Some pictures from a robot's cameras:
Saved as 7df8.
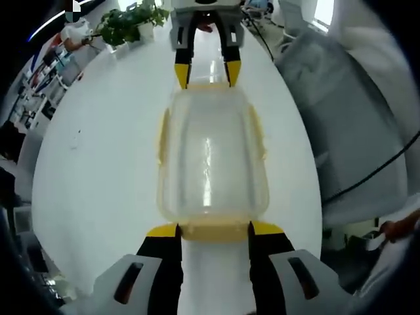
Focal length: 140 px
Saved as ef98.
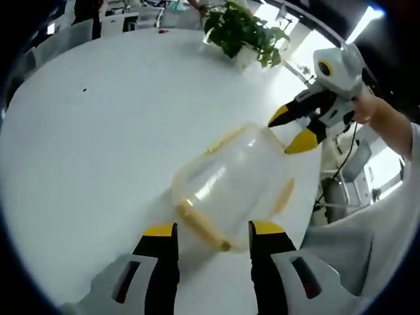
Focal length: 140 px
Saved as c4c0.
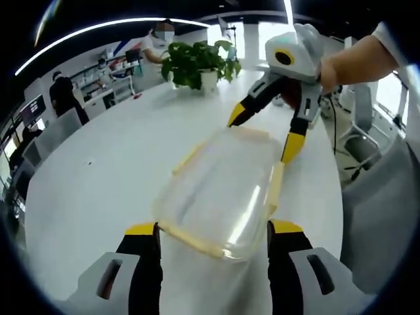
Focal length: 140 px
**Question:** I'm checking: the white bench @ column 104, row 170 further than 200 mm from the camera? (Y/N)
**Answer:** Y

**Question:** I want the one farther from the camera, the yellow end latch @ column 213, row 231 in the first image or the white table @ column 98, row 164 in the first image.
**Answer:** Depth comparison of the yellow end latch @ column 213, row 231 in the first image and the white table @ column 98, row 164 in the first image: the farther is the white table.

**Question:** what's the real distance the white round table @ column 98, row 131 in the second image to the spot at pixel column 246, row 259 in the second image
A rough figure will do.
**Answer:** distance from the white round table @ column 98, row 131 in the second image to the spot at pixel column 246, row 259 in the second image is roughly 323 mm

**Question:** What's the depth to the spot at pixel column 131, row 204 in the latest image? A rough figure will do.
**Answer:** The z-distance from the camera to the spot at pixel column 131, row 204 in the latest image is 201 mm.

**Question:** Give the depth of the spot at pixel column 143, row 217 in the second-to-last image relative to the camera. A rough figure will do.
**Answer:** In camera coordinates, the spot at pixel column 143, row 217 in the second-to-last image has a depth of 153 mm.

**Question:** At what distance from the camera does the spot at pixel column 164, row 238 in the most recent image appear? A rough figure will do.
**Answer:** By my estimate, the spot at pixel column 164, row 238 in the most recent image is 158 mm from the camera.

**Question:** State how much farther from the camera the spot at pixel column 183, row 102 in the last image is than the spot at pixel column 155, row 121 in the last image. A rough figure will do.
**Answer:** The front-to-back separation from the spot at pixel column 155, row 121 in the last image back to the spot at pixel column 183, row 102 in the last image is 113 mm.

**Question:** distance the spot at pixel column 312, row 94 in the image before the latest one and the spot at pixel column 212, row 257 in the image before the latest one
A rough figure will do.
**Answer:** A straight line from the spot at pixel column 312, row 94 in the image before the latest one to the spot at pixel column 212, row 257 in the image before the latest one would be 293 mm long.

